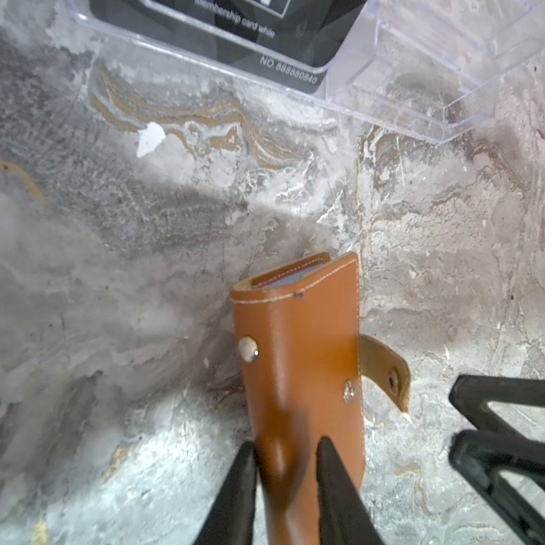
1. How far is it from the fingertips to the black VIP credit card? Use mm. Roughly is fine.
roughly 138 millimetres
